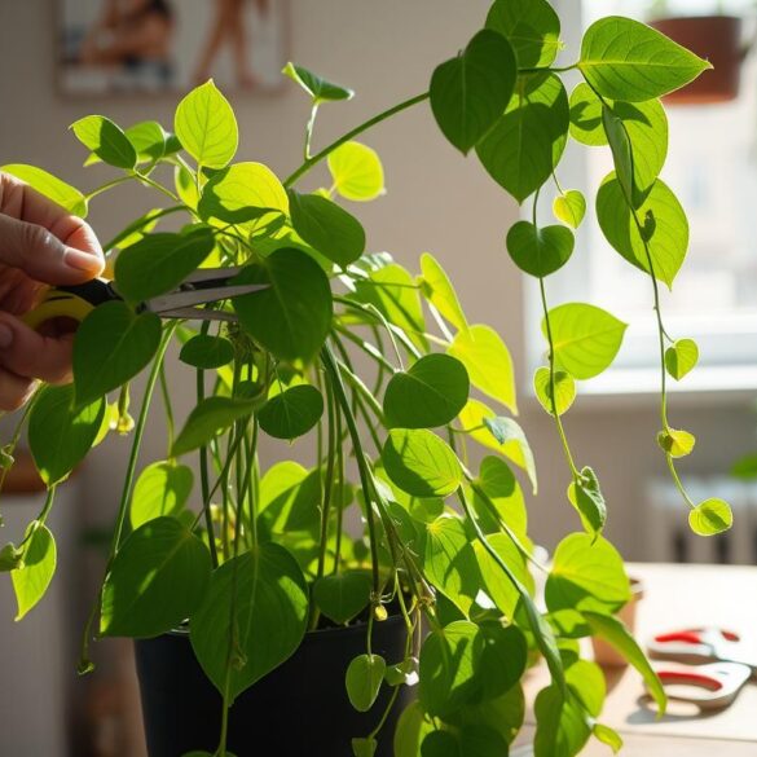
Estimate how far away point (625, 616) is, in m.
1.115
